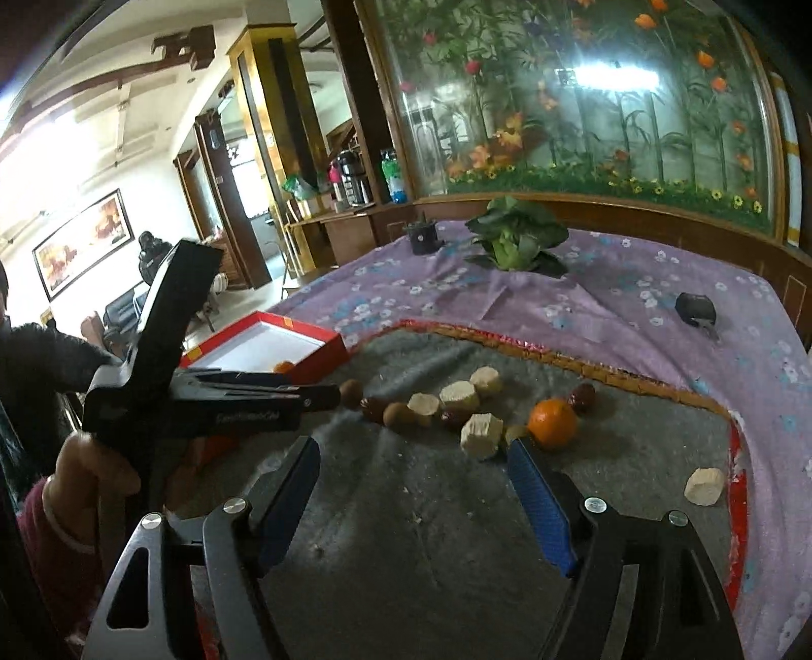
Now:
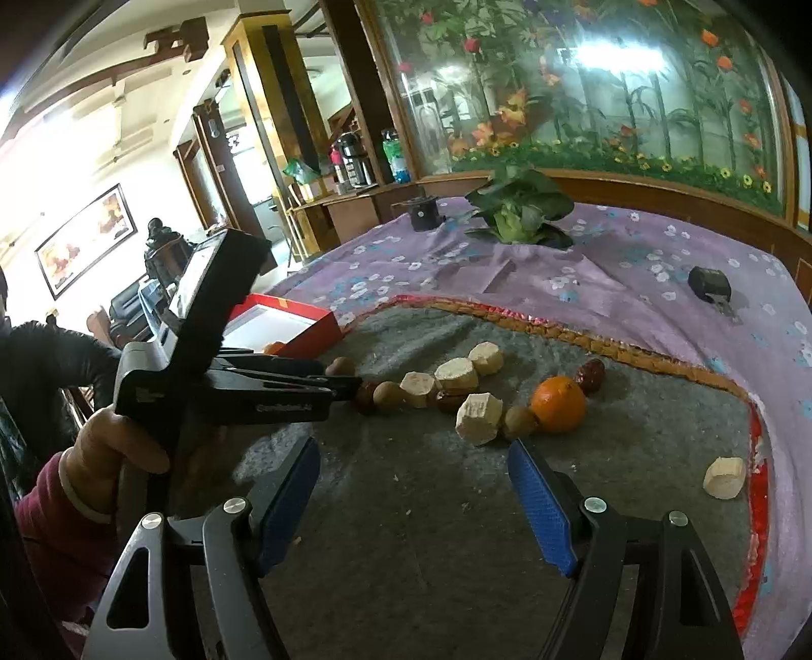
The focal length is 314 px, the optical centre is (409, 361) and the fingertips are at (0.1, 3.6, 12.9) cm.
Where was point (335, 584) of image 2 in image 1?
[353, 586]
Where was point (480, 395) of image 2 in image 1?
[483, 415]
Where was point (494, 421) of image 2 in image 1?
[495, 438]
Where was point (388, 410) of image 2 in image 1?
[397, 428]
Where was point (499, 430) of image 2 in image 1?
[499, 446]
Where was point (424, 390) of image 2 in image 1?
[430, 410]
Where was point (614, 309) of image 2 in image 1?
[605, 336]
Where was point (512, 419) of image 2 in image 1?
[512, 436]
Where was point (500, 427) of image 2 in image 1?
[501, 444]
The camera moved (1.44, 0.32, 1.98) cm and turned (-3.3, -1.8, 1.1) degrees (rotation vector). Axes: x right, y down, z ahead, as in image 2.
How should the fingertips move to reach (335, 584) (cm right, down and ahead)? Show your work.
Match in image 1: (353, 586)
Lens distortion: too large to triangulate
Depth ~ 13.4 cm
Right of the camera ~ -4.0 cm
Down from the camera ~ 12.0 cm
From the fingertips = (right, down, depth) - fingertips = (-4.0, 12.0, 13.4) - (0.1, 3.6, 12.9) = (-4.1, 8.4, 0.5) cm
Between the fingers? no
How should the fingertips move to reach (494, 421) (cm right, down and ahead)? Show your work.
Match in image 1: (495, 438)
Lens distortion: too large to triangulate
Depth ~ 17.5 cm
Right of the camera ~ 4.9 cm
Down from the camera ~ 3.5 cm
From the fingertips = (right, down, depth) - fingertips = (4.9, 3.5, 17.5) - (0.1, 3.6, 12.9) = (4.8, -0.1, 4.6) cm
Between the fingers? no
